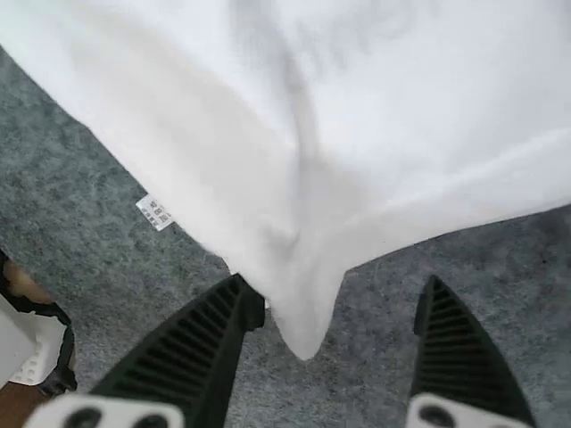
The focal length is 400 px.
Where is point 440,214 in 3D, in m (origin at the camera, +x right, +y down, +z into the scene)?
(0.054, 0.000, 0.148)

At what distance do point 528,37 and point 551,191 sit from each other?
0.167ft

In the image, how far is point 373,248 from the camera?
158 millimetres

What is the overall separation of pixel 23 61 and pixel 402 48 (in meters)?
0.14

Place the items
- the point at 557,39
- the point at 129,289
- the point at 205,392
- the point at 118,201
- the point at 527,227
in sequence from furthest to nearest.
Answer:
the point at 129,289 → the point at 118,201 → the point at 527,227 → the point at 557,39 → the point at 205,392

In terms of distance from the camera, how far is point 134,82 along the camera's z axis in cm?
14.8

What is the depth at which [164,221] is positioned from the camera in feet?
0.59

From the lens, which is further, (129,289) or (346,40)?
(129,289)

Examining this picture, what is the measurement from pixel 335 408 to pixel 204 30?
201 millimetres

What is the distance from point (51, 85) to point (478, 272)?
18.2cm

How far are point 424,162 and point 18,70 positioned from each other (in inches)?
6.26

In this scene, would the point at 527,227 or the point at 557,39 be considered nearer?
the point at 557,39

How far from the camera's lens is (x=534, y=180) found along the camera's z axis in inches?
5.31

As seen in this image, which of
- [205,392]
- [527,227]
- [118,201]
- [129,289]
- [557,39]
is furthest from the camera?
[129,289]

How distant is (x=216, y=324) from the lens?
10.1 cm

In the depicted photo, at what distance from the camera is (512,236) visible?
14.9 cm

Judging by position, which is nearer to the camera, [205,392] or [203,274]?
[205,392]

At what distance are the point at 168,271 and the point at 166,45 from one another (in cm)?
10.6

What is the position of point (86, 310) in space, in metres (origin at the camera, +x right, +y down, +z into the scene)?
(-0.117, 0.054, 0.227)

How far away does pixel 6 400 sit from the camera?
0.28 metres

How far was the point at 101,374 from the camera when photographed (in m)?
0.26

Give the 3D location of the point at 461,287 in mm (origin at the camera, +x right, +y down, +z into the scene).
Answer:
(69, 30, 165)

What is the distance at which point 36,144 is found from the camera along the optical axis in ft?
0.57
